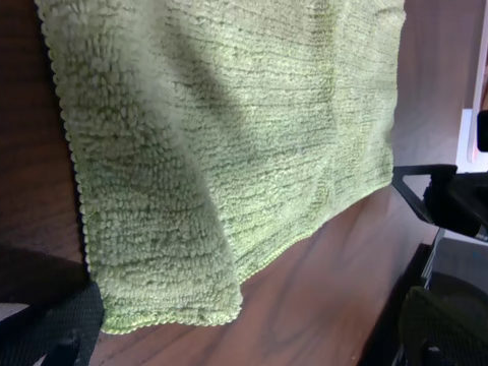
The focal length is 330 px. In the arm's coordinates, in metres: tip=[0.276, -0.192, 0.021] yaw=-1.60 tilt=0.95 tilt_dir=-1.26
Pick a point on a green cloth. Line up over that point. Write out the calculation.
Green cloth: at (228, 95)
Going straight down, the gripper lands at: (191, 279)
Offset right in the image: about 0.028 m
Offset up in the image: about 0.061 m
Image right, in the arm's axes = (cos(yaw), sin(yaw)) = (cos(-1.60), sin(-1.60)) = (-0.029, -1.000)
Image up, in the arm's axes = (-sin(yaw), cos(yaw)) = (1.000, -0.029)
Move = offset right * image right + offset up * image up = 0.028 * (-0.029, -1.000) + 0.061 * (1.000, -0.029) = (0.060, -0.030) m
New position = tip + move = (0.276, -0.192) + (0.060, -0.030) = (0.336, -0.222) m
Distance to move = sqrt(0.060^2 + (-0.030)^2) = 0.067 m
Lined up before the move (within 0.02 m)? 0.067 >= 0.02, so no
